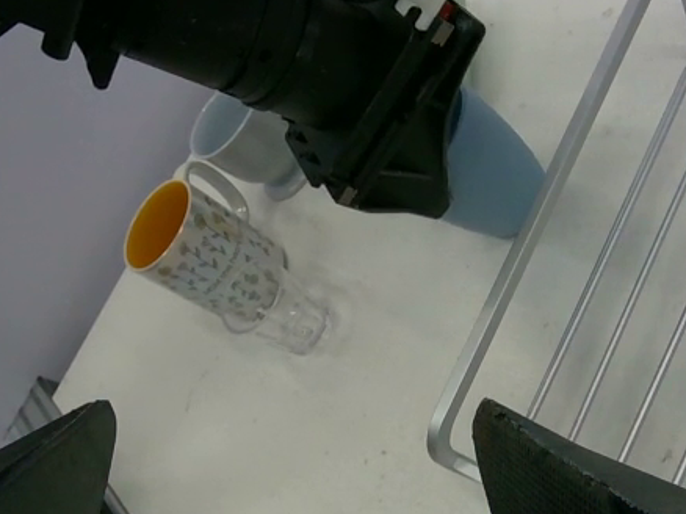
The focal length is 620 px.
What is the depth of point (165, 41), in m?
0.236
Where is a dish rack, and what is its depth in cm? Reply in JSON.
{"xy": [661, 397], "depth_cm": 32.0}
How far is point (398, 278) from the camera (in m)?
0.472
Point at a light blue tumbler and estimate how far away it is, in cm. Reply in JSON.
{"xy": [494, 173], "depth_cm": 35.3}
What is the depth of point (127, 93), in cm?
75.6
